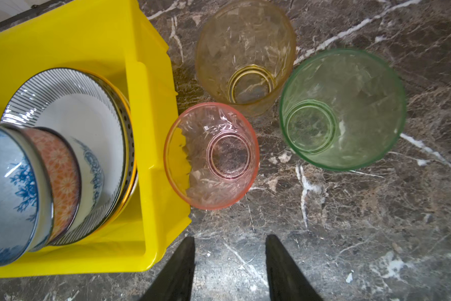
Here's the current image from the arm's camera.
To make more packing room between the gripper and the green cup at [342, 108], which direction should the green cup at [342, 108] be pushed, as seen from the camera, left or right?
right
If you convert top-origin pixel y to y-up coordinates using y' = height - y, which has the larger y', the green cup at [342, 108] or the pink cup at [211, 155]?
the green cup
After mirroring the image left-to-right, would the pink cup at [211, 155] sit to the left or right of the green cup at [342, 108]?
right
